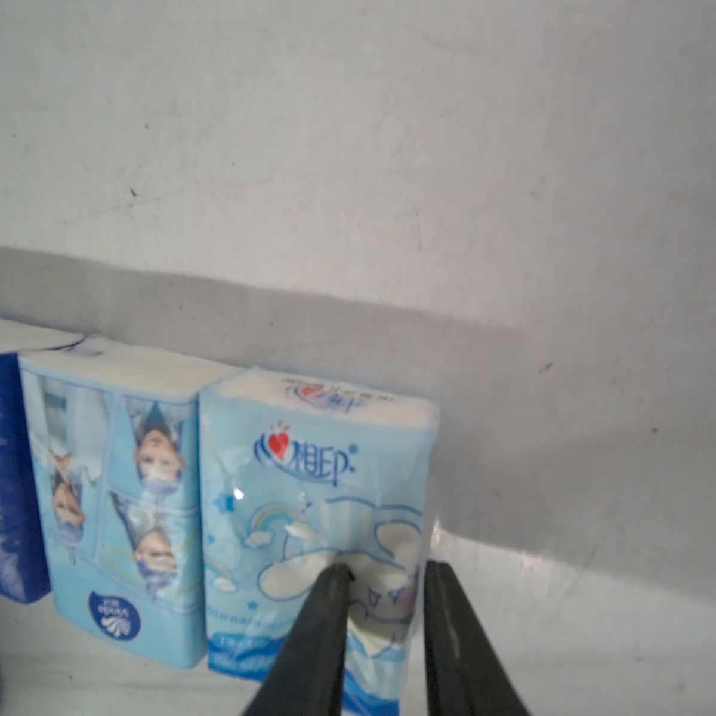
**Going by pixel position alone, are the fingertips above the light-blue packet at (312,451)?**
No.

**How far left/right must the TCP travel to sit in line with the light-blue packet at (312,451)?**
Left 0.6 inches.

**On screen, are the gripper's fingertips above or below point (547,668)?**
Above.

